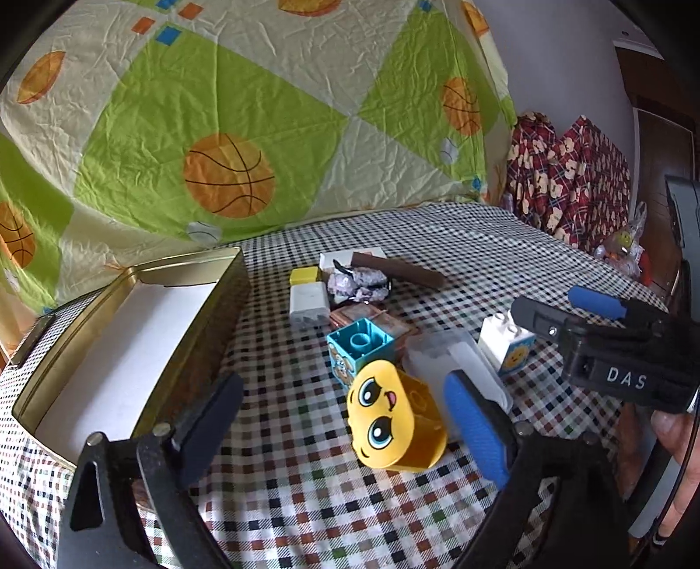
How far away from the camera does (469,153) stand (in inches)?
21.33

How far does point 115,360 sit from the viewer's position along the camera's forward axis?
0.202 meters

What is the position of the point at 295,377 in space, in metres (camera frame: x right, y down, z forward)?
(-0.035, 0.060, 0.195)

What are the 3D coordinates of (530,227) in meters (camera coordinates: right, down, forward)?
(0.417, -0.158, 0.470)

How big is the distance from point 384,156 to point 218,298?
0.435 m

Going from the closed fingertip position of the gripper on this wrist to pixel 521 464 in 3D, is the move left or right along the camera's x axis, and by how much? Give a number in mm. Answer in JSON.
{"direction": "right", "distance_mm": 49}

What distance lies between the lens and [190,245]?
0.443 metres

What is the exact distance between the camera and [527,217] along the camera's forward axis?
614 mm

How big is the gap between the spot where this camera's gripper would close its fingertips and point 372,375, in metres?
0.023

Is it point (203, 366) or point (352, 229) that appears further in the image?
point (352, 229)

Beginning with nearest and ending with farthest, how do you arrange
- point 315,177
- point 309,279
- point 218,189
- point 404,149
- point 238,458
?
point 238,458 → point 309,279 → point 218,189 → point 315,177 → point 404,149

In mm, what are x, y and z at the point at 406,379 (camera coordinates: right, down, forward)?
(33, 42, 132)

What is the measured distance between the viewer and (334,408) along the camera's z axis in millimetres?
169

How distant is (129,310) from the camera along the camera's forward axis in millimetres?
271

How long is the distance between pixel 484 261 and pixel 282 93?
42.5 cm

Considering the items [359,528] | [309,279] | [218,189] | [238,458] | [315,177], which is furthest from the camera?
[315,177]

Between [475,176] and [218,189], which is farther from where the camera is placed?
[475,176]

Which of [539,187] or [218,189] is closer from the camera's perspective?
[218,189]

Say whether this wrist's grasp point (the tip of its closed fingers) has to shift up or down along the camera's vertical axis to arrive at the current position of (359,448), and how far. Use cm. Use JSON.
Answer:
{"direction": "down", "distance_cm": 4.0}

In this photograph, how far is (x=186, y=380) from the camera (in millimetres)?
155

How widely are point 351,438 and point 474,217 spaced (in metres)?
0.515

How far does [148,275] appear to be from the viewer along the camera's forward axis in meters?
0.317

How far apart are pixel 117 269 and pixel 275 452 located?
19.42 inches

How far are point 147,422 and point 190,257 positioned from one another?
0.256 m

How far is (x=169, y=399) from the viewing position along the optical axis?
5.15 inches

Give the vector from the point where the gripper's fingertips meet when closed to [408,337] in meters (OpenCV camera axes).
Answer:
(0.048, -0.007, 0.058)

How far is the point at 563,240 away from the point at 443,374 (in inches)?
32.74
